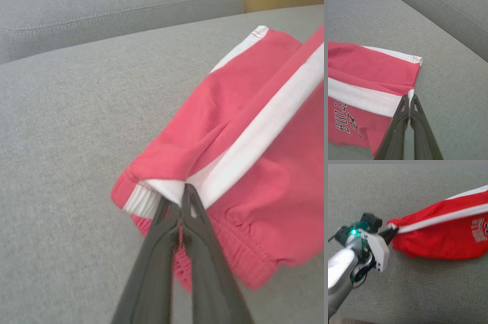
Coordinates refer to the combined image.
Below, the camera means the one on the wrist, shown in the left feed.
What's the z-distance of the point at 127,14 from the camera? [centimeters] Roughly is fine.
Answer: roughly 44 cm
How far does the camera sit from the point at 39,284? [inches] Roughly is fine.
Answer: roughly 6 in
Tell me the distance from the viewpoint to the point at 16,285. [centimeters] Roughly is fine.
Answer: roughly 15 cm
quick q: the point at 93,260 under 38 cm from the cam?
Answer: yep
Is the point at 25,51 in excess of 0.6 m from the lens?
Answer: nope
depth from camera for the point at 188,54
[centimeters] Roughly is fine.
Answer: roughly 29 cm
